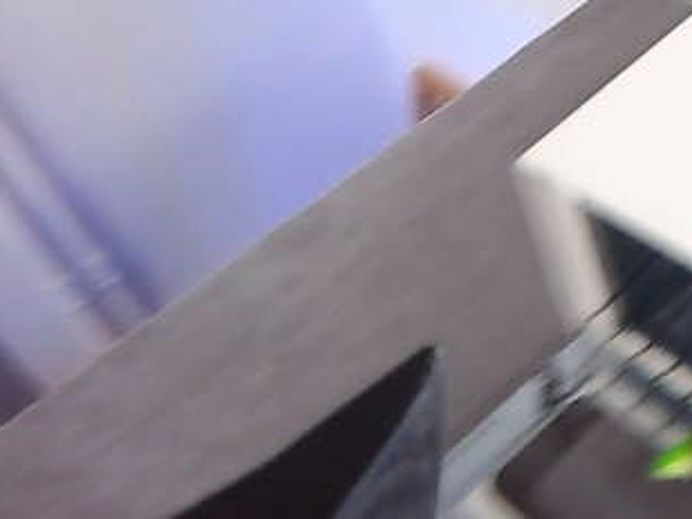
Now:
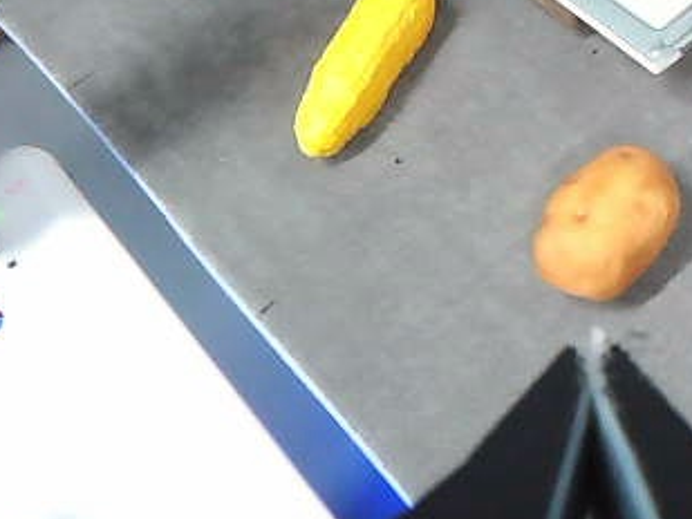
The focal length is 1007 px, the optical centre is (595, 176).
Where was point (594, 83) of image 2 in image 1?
out of view
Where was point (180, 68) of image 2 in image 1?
out of view
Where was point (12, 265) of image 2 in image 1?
out of view
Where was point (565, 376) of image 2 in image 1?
on the gripper
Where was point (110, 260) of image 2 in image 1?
out of view
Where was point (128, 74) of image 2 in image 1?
out of view
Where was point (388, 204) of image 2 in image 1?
out of view
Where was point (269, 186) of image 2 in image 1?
out of view
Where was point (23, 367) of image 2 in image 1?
out of view
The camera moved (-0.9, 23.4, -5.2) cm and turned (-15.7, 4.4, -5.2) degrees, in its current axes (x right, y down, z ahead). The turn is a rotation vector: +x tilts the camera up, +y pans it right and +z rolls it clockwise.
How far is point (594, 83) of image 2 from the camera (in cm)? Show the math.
In image 1: out of view, so can't triangulate
Depth ≈ 61.4 cm
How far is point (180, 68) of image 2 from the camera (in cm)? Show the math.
In image 1: out of view, so can't triangulate
Depth ≈ 64.2 cm
